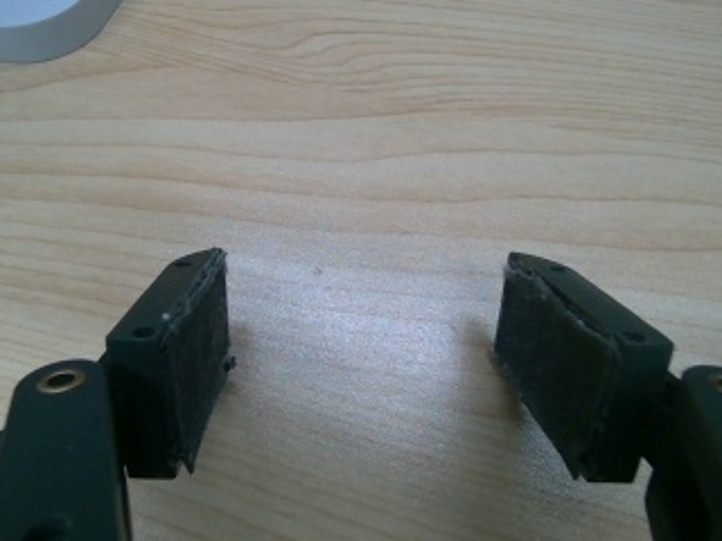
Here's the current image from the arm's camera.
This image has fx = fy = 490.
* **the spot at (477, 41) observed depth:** 16.3 centimetres
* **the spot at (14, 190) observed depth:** 12.1 centimetres
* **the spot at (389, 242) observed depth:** 12.3 centimetres
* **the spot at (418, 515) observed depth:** 9.3 centimetres
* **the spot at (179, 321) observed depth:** 6.8 centimetres
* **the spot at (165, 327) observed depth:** 6.4 centimetres
